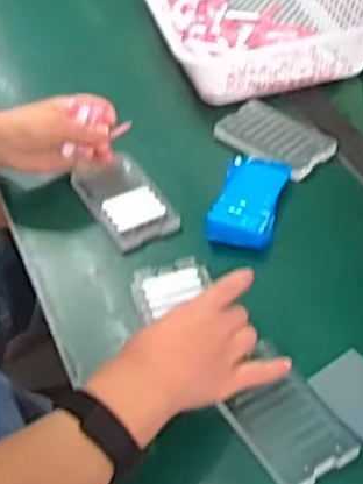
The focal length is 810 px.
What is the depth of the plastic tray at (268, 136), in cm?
88.4
